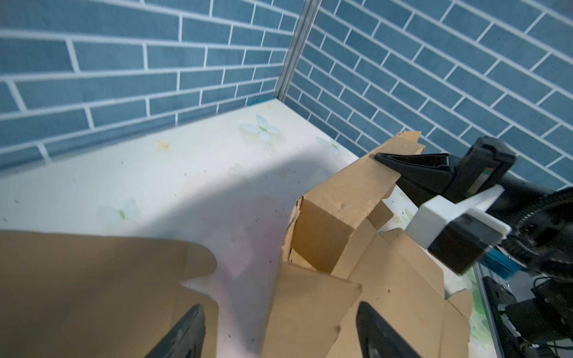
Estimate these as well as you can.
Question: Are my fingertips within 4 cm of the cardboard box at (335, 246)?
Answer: no

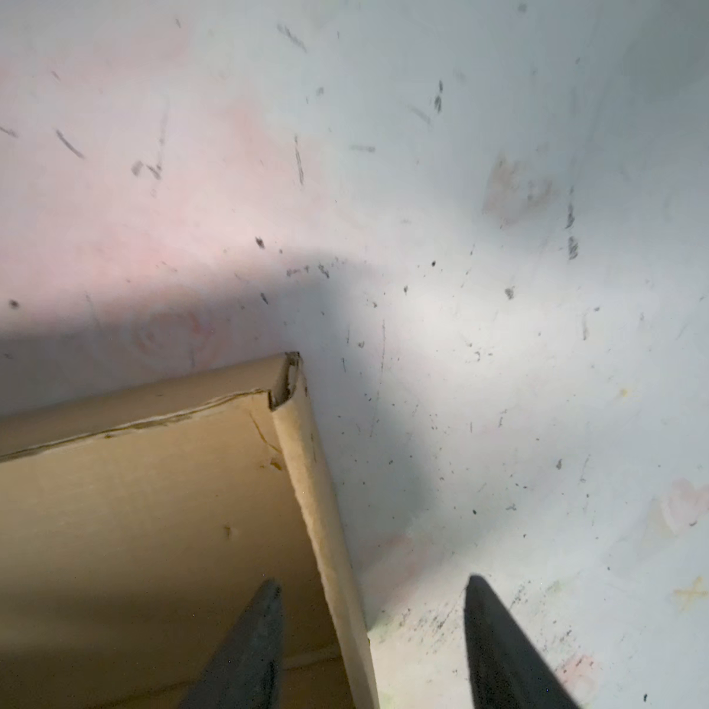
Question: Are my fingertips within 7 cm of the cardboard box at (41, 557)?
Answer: no

